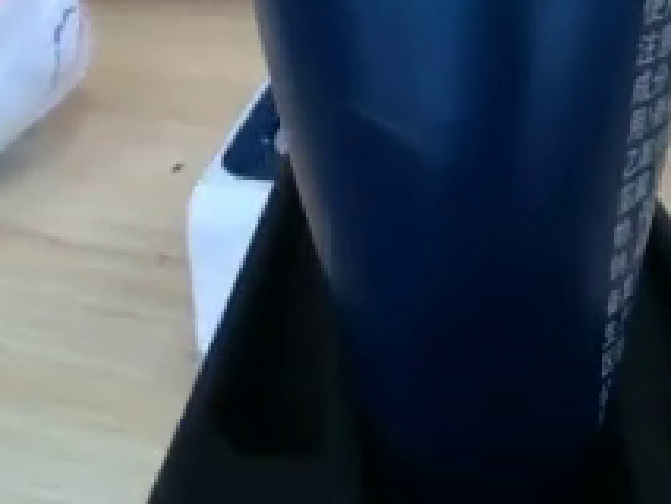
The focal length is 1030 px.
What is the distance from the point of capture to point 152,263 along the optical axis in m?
0.36

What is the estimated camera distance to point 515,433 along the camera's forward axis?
0.260 ft

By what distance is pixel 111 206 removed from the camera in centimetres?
39.4

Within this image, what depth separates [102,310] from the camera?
33.7cm

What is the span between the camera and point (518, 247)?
6.7 cm

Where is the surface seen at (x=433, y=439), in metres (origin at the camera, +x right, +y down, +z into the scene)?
(0.008, 0.014, 0.081)

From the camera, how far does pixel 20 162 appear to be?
43.3cm

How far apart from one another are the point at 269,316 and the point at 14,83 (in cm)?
34.2

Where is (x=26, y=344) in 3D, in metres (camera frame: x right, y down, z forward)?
(-0.095, 0.028, 0.328)

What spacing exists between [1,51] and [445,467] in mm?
361

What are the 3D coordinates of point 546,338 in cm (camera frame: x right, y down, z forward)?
(1.5, 0.6, 7.2)

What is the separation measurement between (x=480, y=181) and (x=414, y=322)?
14mm

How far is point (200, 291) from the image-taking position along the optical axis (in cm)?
28.5

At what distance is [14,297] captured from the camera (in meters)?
0.35

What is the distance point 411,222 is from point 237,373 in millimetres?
28

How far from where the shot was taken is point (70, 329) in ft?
1.09
